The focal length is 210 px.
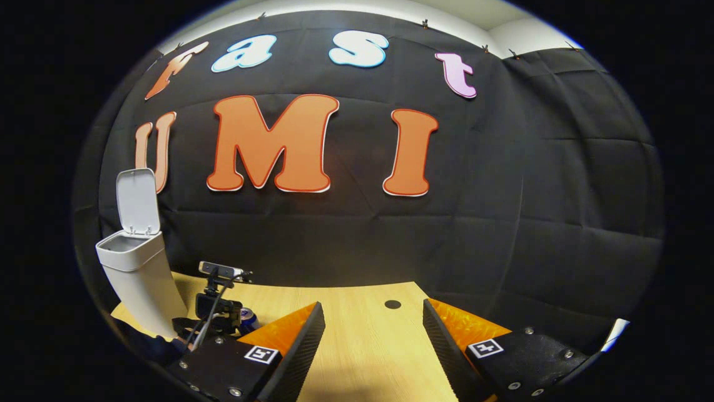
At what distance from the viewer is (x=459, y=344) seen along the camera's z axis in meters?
0.064

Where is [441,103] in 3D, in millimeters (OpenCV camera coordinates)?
(289, -396, 587)

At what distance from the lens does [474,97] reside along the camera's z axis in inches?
24.03

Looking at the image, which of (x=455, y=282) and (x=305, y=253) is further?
(x=455, y=282)

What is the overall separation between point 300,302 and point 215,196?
47.8 cm

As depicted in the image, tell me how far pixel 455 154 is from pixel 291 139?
54.1cm

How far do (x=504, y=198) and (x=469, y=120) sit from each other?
375 millimetres

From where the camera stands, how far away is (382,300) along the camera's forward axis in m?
0.601

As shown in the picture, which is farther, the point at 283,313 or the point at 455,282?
the point at 455,282

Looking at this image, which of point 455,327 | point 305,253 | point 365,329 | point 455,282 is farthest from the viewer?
point 455,282

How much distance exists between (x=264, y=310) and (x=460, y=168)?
89.0 cm

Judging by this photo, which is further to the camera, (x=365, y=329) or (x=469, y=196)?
(x=469, y=196)

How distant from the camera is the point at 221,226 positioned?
1.728 ft

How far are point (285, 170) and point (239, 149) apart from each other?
6.17 inches

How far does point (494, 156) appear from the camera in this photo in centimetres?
66.5

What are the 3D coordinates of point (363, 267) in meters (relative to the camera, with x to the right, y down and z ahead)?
(0.020, 0.261, 0.660)

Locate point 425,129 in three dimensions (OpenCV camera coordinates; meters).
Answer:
(0.218, -0.264, 0.587)

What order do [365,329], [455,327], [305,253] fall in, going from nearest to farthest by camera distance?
[455,327]
[365,329]
[305,253]

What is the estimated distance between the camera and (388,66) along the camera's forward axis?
52.3 cm

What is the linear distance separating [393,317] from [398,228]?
0.334 meters

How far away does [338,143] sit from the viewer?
1.789ft

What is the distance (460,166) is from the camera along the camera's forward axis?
655 millimetres

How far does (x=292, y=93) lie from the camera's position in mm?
483
